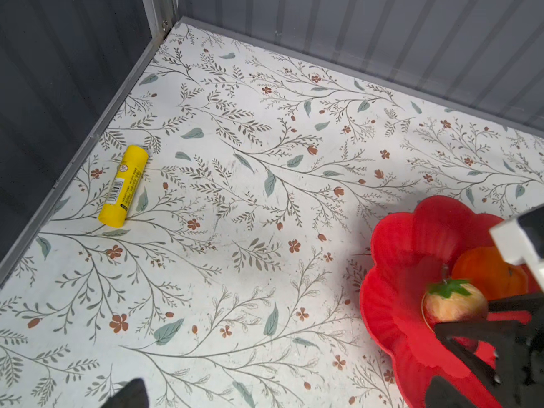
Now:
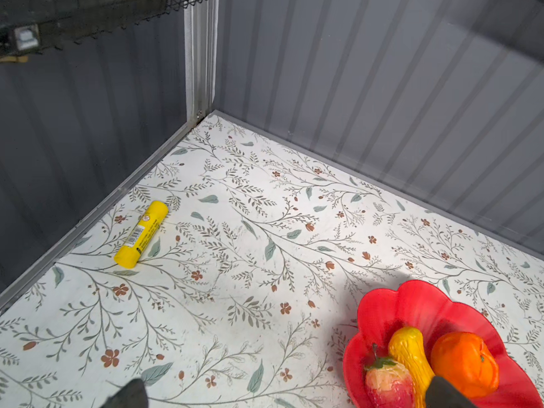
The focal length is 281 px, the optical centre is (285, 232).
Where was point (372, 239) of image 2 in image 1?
[384, 154]
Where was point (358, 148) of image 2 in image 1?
[362, 42]
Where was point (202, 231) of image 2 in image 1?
[192, 173]
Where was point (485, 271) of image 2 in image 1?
[514, 172]
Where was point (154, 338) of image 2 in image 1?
[160, 297]
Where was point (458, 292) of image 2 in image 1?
[483, 200]
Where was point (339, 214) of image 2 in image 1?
[345, 129]
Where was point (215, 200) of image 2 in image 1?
[200, 134]
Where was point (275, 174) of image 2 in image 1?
[266, 90]
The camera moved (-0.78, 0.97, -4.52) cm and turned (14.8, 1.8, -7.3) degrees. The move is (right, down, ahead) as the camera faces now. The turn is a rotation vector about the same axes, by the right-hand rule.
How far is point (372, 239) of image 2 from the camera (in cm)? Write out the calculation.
Same point in image 1: (384, 154)
Lens distortion: small
With the camera's turn undone = (384, 154) rotated by (-14.8, -1.8, 7.3) degrees = (375, 241)
Shift in x = 375 − 372 = 3 px, too small to triangulate
Depth ≈ 50.2 cm
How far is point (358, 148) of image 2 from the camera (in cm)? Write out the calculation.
Same point in image 1: (362, 42)
Lens distortion: small, but non-square pixels can throw off triangulation
Depth ≈ 60.8 cm
